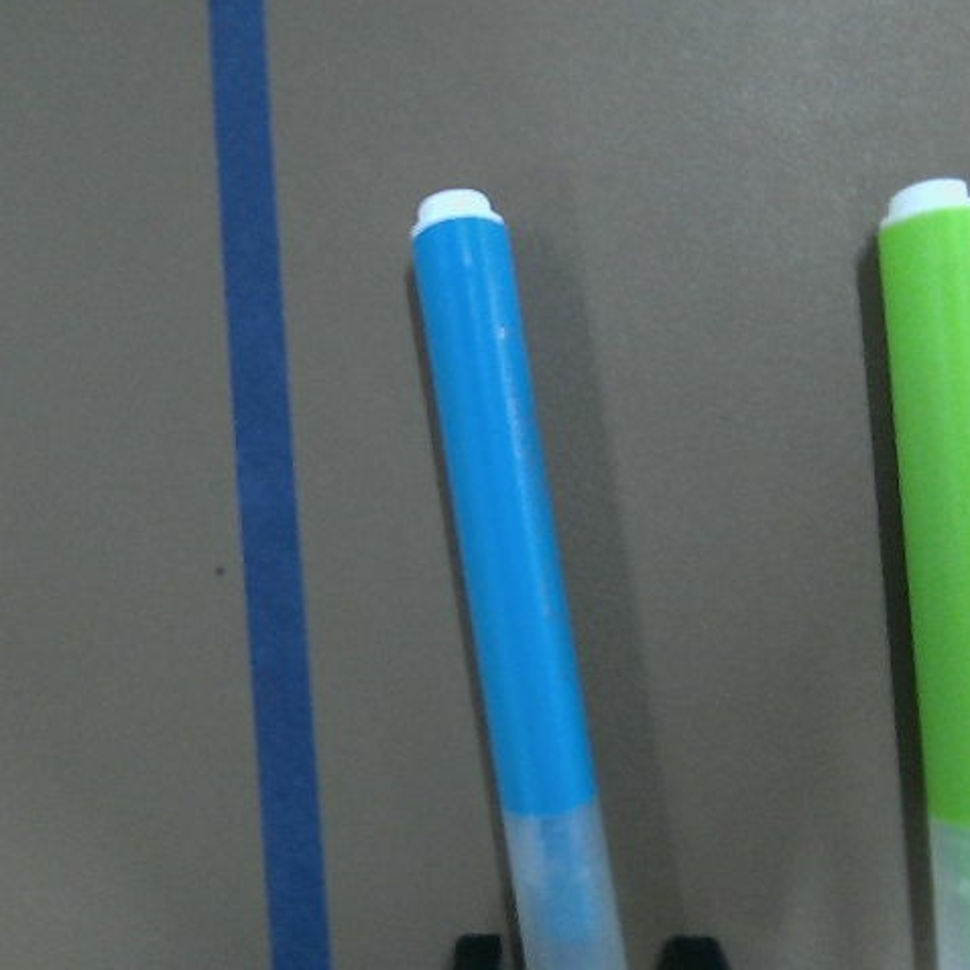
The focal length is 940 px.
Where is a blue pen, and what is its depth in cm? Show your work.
Pixel: (460, 236)
Edges: (467, 590), (560, 575)
Size in the image = √((560 − 467)² + (590 − 575)²) = 94 px
Real size ≈ 1.5 cm
Depth = focal length × real size / size in the image = 940 × 1.5 / 94 = 15.0 cm
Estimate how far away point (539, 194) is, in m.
0.158
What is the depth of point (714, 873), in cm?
15.0
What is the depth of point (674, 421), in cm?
15.4
